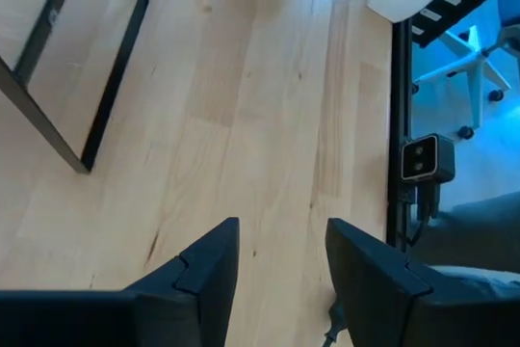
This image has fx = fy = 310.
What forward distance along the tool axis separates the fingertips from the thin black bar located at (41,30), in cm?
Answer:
4.7 centimeters
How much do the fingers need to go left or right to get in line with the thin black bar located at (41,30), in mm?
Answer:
left by 100 millimeters
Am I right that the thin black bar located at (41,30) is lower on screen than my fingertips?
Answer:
no
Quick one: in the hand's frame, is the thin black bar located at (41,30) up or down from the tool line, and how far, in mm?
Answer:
up by 69 millimeters
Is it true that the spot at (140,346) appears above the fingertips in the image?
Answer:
no
